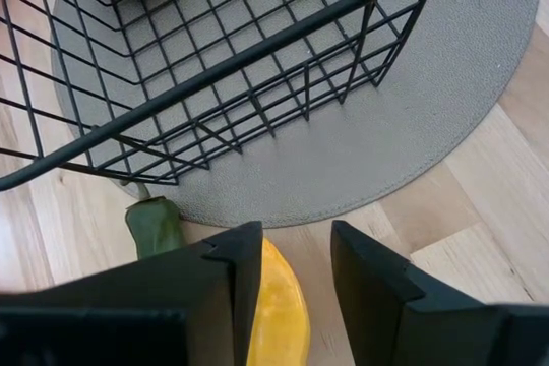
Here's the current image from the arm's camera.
The yellow-orange squash at (283, 304) lies roughly 71 millimeters from the fingertips.
